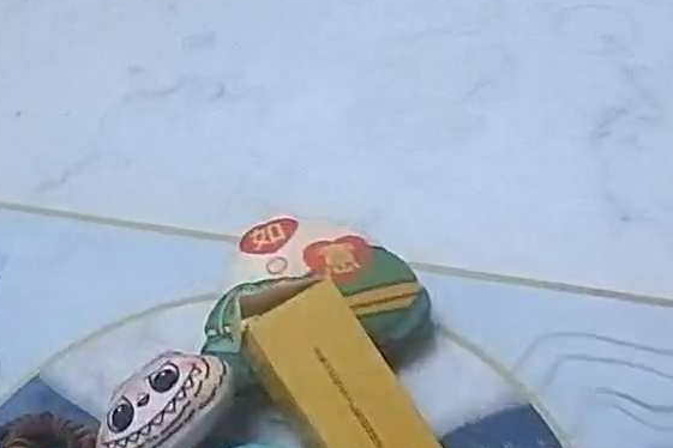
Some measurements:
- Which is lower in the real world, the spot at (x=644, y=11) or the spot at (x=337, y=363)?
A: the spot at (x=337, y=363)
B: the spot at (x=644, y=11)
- B
